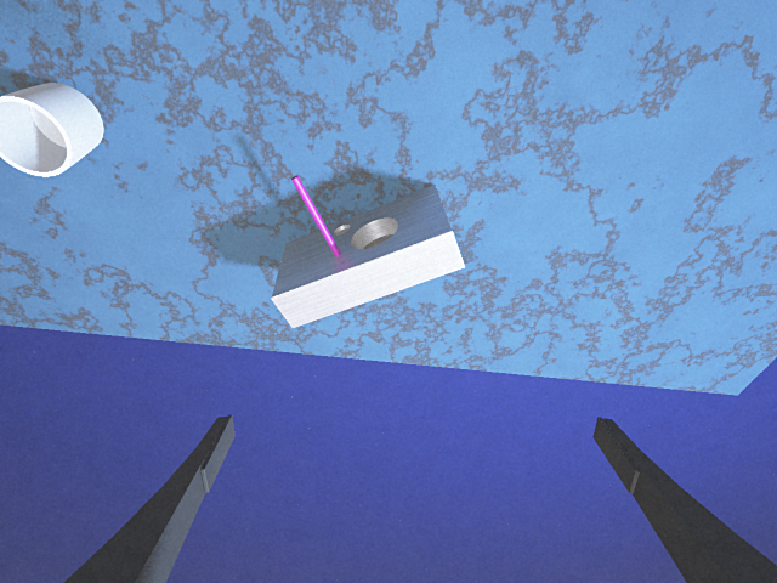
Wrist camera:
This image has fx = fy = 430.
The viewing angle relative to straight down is 37 deg.
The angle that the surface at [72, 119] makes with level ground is 89 deg.
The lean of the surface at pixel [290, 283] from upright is 1 deg.
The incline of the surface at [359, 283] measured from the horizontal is 0 deg.
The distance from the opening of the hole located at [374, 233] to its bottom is 0.6 inches.
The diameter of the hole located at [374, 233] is 1.5 inches.
